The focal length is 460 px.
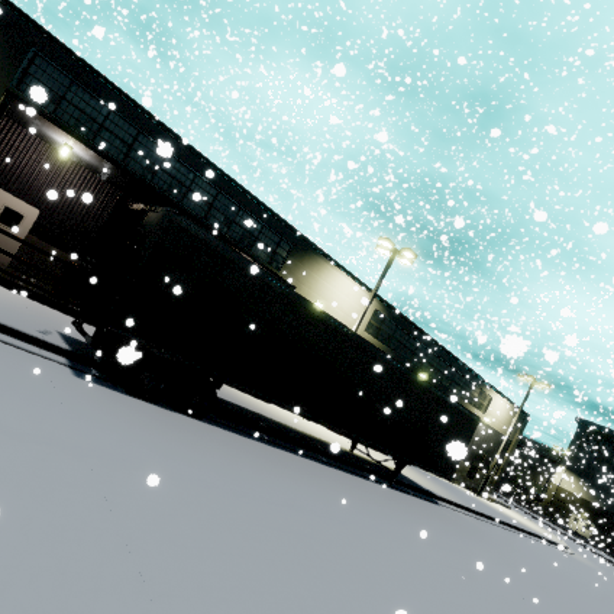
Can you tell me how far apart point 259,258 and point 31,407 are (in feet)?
53.4

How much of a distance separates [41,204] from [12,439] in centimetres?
1575

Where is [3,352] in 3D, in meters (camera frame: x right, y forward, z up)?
(-5.39, 8.01, -0.82)

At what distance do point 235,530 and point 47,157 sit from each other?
57.0 feet

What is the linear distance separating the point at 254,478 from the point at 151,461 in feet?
8.15

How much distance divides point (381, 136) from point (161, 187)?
50.3 ft

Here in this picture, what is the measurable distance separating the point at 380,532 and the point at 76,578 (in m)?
7.44

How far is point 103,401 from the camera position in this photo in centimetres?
823

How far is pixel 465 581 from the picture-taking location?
9.22m

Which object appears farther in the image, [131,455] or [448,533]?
[448,533]

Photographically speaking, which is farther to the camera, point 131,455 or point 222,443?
point 222,443

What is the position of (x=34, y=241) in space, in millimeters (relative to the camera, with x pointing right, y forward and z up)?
(-10771, 18013, 2563)

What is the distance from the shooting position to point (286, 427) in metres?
15.4

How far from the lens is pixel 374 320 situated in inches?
1080

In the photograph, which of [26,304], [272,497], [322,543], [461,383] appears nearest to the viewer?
[322,543]

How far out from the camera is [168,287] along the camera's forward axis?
977 cm

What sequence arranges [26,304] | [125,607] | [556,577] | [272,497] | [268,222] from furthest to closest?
[268,222] → [556,577] → [26,304] → [272,497] → [125,607]

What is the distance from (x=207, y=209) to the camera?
65.9 ft

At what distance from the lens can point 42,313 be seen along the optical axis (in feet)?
40.8

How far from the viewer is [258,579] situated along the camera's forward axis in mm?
4786

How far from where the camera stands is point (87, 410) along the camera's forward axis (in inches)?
287

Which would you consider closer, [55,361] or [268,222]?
[55,361]

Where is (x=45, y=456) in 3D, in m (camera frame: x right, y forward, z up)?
(-2.91, 4.98, -1.67)
